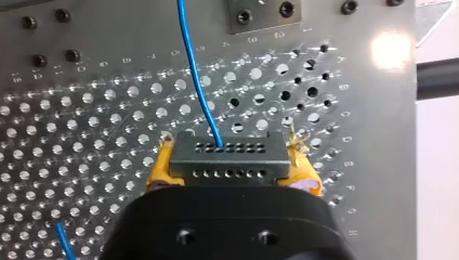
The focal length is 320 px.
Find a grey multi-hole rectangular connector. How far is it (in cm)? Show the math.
Position in the image: (250, 163)
Edge pixels: (171, 158), (288, 158)
Size in pixels = 288 - 171 = 117 px
Physical size ~ 4.2 cm
Depth = focal length * physical size / size in pixels = 320 * 4.2 / 117 = 11.5 cm
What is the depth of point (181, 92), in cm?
25.9
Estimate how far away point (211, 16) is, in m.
0.240
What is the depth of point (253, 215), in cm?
7.9
